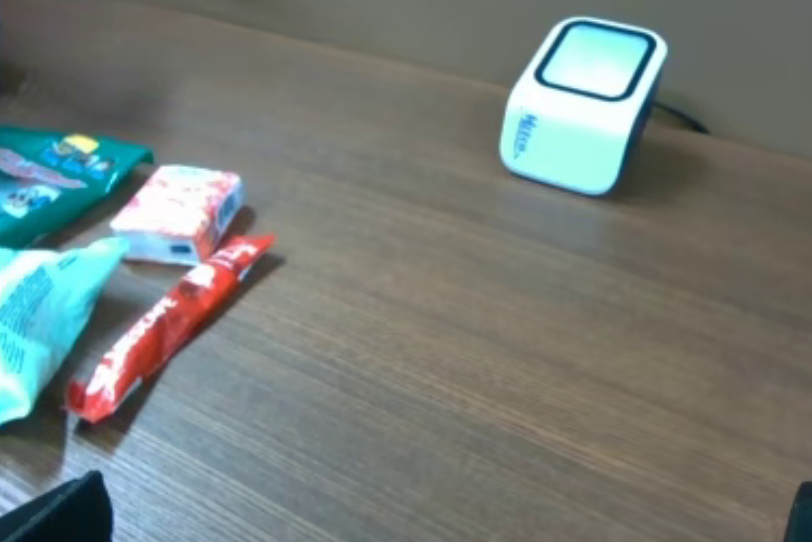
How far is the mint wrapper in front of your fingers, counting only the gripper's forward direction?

approximately 33.2 cm

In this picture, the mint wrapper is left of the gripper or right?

left

